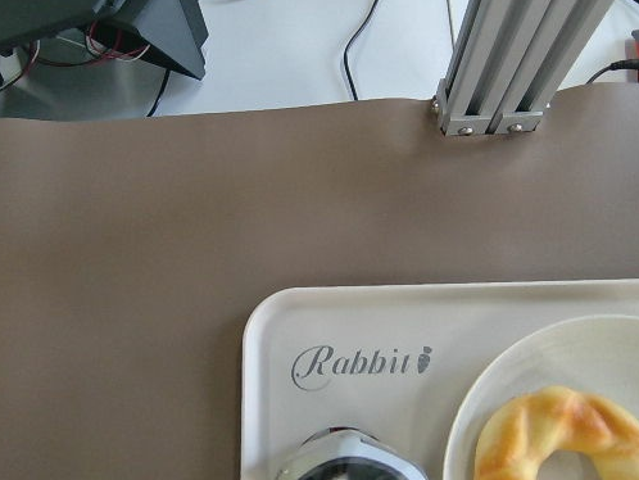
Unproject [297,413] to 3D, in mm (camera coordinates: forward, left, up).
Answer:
(361, 14, -107)

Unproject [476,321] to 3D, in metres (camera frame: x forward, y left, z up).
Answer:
(0.374, -0.098, -0.051)

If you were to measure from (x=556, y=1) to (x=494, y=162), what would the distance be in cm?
12.7

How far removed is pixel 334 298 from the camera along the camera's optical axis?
379mm

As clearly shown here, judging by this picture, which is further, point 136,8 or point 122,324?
point 136,8

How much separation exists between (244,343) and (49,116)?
327 mm

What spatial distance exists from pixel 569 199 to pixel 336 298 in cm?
16.7

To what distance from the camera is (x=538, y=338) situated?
13.63 inches

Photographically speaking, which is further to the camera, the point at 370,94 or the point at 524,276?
the point at 370,94

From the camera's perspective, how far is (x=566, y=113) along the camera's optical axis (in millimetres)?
416

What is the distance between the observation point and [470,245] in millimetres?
391

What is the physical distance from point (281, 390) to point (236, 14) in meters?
0.379

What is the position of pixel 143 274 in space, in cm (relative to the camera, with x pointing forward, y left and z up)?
(39.2, 11.8, -2.3)

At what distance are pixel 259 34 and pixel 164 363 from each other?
1.110 ft

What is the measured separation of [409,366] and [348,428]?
53mm

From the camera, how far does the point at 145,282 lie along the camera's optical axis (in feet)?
1.279

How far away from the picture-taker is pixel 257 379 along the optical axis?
365 mm

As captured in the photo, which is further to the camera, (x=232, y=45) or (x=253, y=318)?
(x=232, y=45)

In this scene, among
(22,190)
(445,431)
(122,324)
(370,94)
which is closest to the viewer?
(445,431)

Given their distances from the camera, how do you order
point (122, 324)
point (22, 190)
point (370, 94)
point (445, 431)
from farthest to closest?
point (370, 94), point (22, 190), point (122, 324), point (445, 431)

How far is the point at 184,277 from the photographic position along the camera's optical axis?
1.280ft

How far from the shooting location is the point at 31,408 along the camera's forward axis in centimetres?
36.7

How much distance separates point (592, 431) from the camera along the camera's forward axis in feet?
1.070
